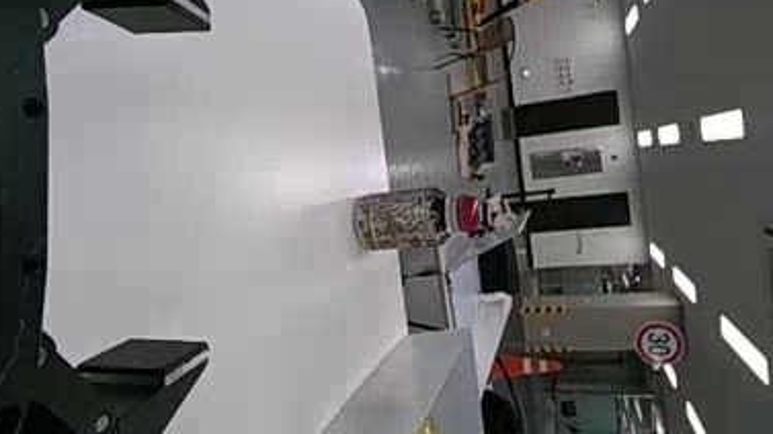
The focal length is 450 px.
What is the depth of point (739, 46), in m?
3.956
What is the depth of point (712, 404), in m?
5.351
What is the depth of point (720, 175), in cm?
459.0
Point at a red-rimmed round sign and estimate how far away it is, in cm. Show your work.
Position in the image: (661, 342)
Opposite edges: (660, 322), (660, 365)
Span in pixels = 365 - 322 = 43 px
True span: about 44.2 cm
Depth = focal length * true span / span in pixels = 450 * 44.2 / 43 = 462.6 cm
